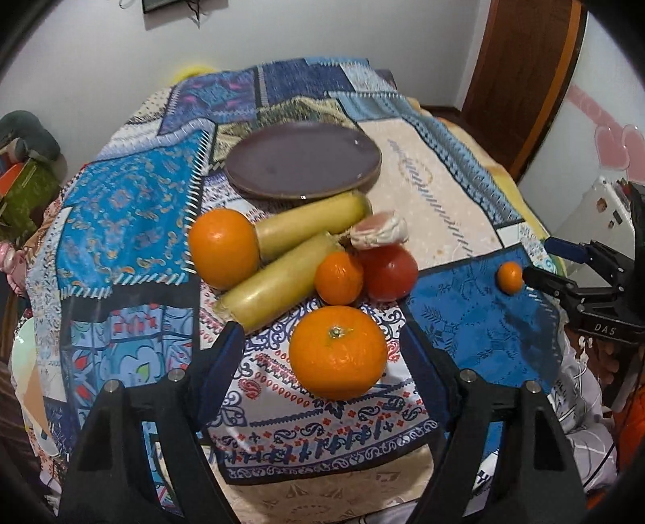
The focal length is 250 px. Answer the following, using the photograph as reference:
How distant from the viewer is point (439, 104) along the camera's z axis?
5.593ft

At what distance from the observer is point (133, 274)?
0.19m

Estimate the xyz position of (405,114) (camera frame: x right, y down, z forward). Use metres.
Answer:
(0.164, -0.289, 0.415)

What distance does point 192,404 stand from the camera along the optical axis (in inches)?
2.28

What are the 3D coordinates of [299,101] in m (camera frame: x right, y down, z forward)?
(-0.046, -0.297, 0.399)

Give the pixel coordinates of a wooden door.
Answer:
(520, 77)

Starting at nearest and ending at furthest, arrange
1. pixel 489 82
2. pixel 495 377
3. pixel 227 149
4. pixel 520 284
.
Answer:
pixel 495 377, pixel 520 284, pixel 227 149, pixel 489 82

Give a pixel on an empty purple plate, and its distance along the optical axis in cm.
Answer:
(302, 161), 29.8 cm

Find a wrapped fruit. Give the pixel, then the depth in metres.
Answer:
(379, 230), 0.140 metres

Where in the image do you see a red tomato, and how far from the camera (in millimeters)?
(389,272), 176 millimeters

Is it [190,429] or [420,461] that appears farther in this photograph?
[420,461]

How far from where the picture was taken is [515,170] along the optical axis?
98.2 centimetres

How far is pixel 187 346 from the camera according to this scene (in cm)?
16.1

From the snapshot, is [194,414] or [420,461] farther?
[420,461]

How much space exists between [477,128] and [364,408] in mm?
2328

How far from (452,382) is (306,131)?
361mm

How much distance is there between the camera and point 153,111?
357 mm

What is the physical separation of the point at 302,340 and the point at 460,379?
0.320ft

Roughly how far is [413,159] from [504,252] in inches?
7.08

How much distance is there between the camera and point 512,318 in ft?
0.62

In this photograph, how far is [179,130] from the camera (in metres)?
0.34
